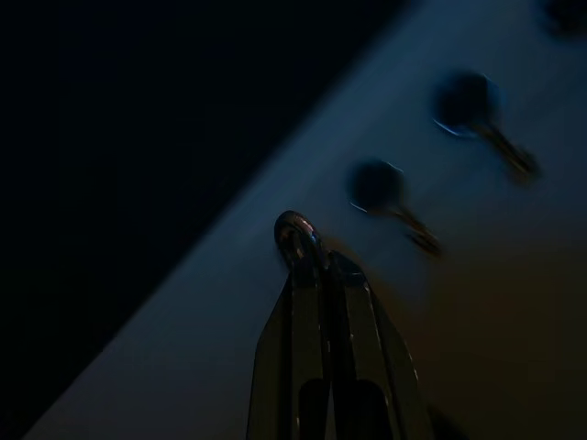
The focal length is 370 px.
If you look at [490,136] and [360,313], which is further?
[490,136]

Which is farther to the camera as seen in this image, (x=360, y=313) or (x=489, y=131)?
(x=489, y=131)

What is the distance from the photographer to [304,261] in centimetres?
9.9

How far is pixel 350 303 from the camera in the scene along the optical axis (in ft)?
0.267

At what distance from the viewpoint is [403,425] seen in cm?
6.2

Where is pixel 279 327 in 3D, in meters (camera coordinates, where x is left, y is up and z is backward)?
(0.003, -0.023, -0.080)

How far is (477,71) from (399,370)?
92mm

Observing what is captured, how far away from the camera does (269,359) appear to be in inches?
2.88

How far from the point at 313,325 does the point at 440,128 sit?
3.01 inches

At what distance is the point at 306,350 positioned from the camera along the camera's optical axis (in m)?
0.073

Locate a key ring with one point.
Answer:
[295, 236]

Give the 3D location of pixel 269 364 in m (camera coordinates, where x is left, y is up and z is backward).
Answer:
(0.005, -0.028, -0.072)

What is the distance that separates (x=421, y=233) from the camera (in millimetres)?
118

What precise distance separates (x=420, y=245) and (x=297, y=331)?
0.058 m

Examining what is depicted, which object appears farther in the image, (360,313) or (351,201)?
(351,201)

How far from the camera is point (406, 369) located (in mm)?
70

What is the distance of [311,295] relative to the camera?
8.5 centimetres

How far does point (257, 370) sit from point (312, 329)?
0.014 metres
